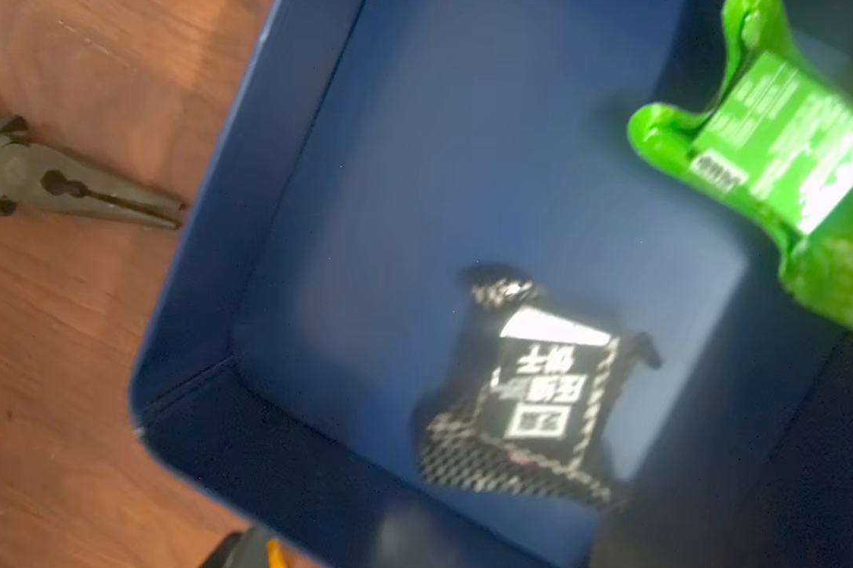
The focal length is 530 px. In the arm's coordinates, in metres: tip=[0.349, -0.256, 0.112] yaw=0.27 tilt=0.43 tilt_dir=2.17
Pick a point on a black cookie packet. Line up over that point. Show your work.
Black cookie packet: at (543, 370)
Where the gripper would land: (474, 385)
Offset right in the picture: about 0.023 m
Offset up in the picture: about 0.007 m
Picture right, in the arm's axes = (cos(yaw), sin(yaw)) = (cos(0.27), sin(0.27)) = (0.964, 0.267)
Picture up, in the arm's axes = (-sin(yaw), cos(yaw)) = (-0.267, 0.964)
Move = offset right * picture right + offset up * picture up = 0.023 * (0.964, 0.267) + 0.007 * (-0.267, 0.964) = (0.020, 0.013) m
Target = tip + move = (0.349, -0.256) + (0.020, 0.013) = (0.369, -0.243) m
Length of the move = sqrt(0.020^2 + 0.013^2) = 0.024 m
Lined up already (within 0.02 m)? 0.024 >= 0.02, so no
